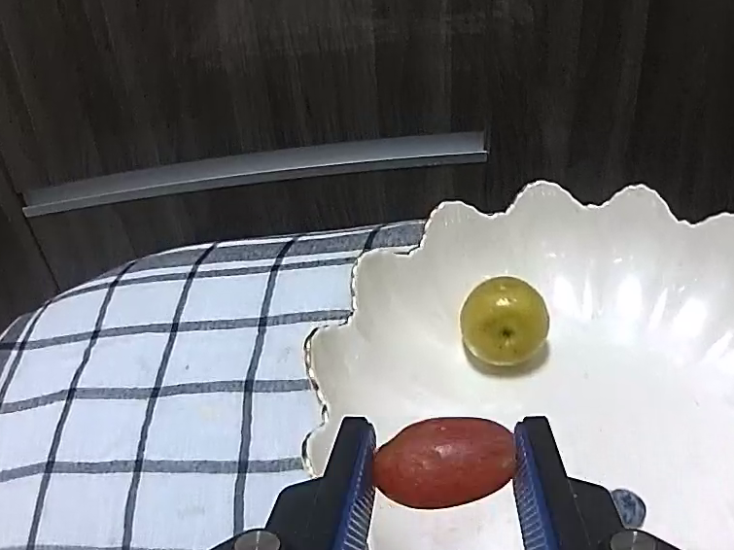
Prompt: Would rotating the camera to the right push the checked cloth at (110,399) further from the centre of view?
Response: Yes

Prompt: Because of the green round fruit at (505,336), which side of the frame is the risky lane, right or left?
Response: Right

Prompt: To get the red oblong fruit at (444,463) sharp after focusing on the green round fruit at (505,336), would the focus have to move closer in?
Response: Yes

